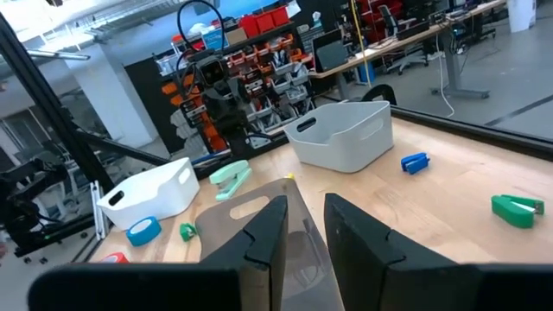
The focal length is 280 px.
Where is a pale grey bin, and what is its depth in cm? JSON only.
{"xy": [340, 135], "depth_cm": 45.5}
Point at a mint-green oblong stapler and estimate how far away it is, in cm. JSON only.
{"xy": [229, 177], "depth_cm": 60.0}
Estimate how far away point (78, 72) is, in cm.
442.0
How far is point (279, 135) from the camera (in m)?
0.80
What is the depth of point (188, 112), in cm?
57.2
